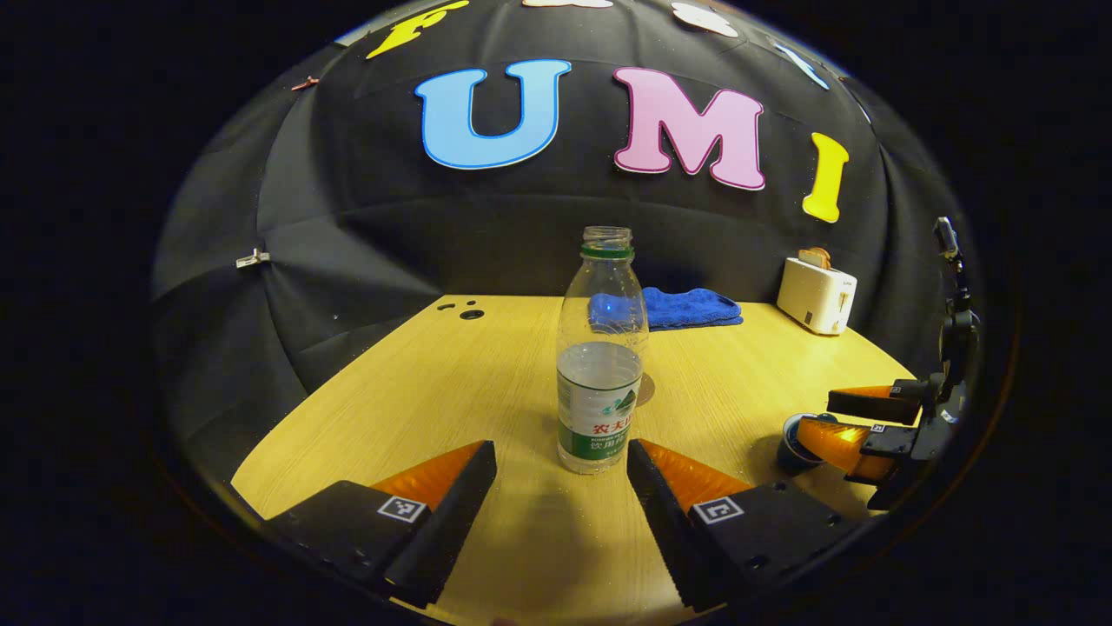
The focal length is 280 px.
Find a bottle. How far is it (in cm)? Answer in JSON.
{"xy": [604, 320], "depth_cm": 16.2}
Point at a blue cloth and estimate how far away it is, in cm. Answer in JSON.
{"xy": [692, 309], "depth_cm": 53.3}
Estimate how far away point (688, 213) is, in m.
0.51
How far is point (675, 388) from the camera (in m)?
0.34
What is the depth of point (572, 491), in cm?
20.0
